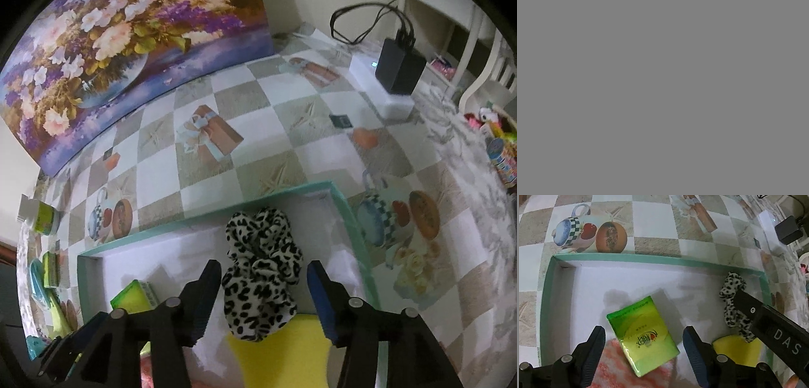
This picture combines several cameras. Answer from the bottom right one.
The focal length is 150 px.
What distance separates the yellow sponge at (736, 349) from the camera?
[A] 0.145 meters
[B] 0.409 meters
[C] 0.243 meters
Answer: [A]
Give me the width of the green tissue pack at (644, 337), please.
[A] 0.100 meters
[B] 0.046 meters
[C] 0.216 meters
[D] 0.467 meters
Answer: [B]
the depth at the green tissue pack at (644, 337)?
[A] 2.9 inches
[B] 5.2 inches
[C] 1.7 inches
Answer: [B]
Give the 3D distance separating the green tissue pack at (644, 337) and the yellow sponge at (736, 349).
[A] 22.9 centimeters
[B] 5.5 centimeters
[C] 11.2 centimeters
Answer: [C]
